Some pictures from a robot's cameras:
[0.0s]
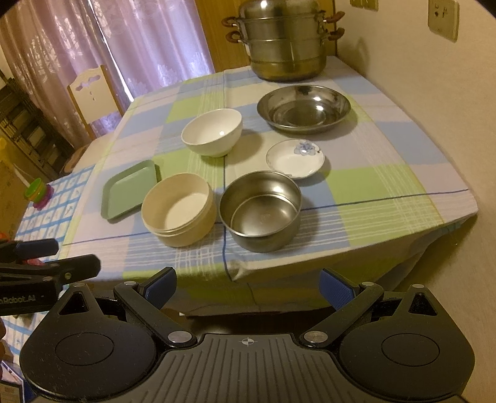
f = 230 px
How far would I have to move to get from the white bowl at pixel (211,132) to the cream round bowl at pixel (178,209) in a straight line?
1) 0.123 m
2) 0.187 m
2) 0.187 m
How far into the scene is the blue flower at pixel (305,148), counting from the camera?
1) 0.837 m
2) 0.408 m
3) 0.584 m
2) 0.408 m
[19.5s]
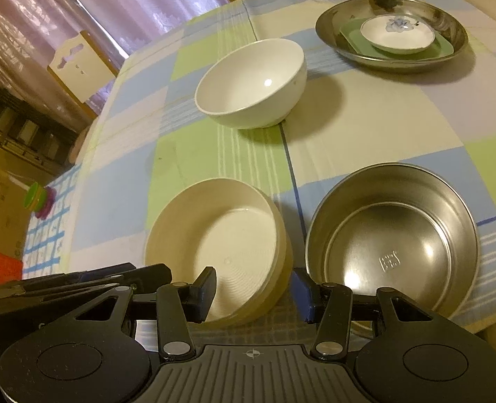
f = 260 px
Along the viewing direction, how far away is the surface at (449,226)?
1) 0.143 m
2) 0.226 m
1) 0.143 m
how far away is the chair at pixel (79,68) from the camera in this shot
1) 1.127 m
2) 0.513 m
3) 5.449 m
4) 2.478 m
1) 1.127 m
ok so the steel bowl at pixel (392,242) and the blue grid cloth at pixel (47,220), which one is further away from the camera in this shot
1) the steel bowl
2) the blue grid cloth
2) the blue grid cloth
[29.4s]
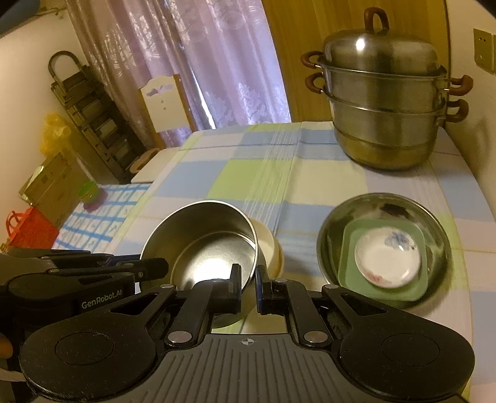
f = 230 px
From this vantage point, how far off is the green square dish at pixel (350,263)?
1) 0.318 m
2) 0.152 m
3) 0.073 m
1) 0.318 m
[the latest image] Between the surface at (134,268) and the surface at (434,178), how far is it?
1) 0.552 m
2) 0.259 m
1) 0.552 m
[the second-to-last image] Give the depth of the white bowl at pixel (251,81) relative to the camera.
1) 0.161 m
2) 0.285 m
2) 0.285 m
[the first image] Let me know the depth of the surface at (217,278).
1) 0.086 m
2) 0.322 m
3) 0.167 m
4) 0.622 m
2) 0.322 m
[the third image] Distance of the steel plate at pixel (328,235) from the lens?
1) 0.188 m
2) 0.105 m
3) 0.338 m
3) 0.338 m
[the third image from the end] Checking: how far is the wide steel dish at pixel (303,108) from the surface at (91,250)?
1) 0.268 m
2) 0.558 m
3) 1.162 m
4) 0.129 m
2) 0.558 m
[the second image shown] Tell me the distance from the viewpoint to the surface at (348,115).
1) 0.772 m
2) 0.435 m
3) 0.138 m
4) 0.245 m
4) 0.245 m
